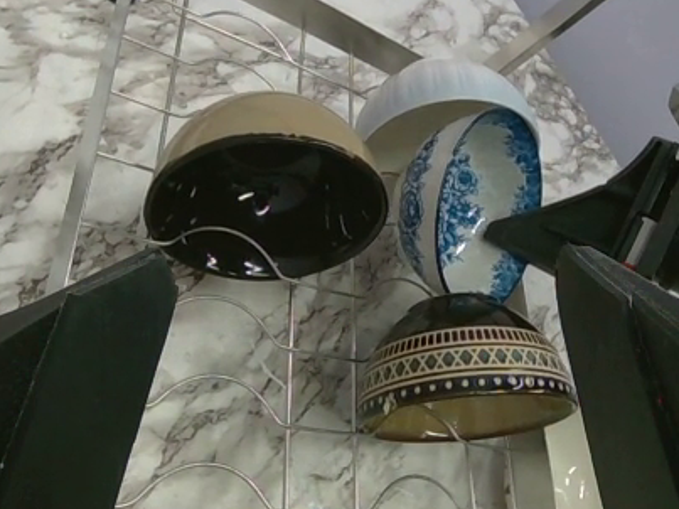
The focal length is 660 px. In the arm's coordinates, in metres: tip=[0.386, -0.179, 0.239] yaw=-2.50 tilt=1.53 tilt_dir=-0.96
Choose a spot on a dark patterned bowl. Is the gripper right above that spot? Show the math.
Dark patterned bowl: pixel (465, 364)
Where the gripper would land: (61, 461)
Offset right in the image: about 0.130 m
Offset up in the image: about 0.038 m
Image right, in the arm's axes = (cos(yaw), sin(yaw)) = (cos(-2.50), sin(-2.50)) = (-0.801, -0.598)
Image up, in the arm's axes = (-sin(yaw), cos(yaw)) = (0.598, -0.801)
Move = offset right * image right + offset up * image up = 0.130 * (-0.801, -0.598) + 0.038 * (0.598, -0.801) = (-0.081, -0.108) m
Target = tip + move = (0.386, -0.179) + (-0.081, -0.108) = (0.305, -0.287) m
Length of the move = sqrt((-0.081)^2 + (-0.108)^2) = 0.135 m
Lined up (within 0.02 m)? 0.135 >= 0.02, so no
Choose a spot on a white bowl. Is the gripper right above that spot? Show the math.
White bowl: pixel (474, 174)
Where the gripper would land: (61, 461)
Offset right in the image: about 0.171 m
Offset up in the image: about 0.178 m
Image right, in the arm's axes = (cos(yaw), sin(yaw)) = (cos(-2.50), sin(-2.50)) = (-0.801, -0.598)
Image up, in the arm's axes = (-sin(yaw), cos(yaw)) = (0.598, -0.801)
Move = offset right * image right + offset up * image up = 0.171 * (-0.801, -0.598) + 0.178 * (0.598, -0.801) = (-0.031, -0.245) m
Target = tip + move = (0.386, -0.179) + (-0.031, -0.245) = (0.355, -0.424) m
Length of the move = sqrt((-0.031)^2 + (-0.245)^2) = 0.247 m
Lined up (within 0.02 m)? 0.247 >= 0.02, so no
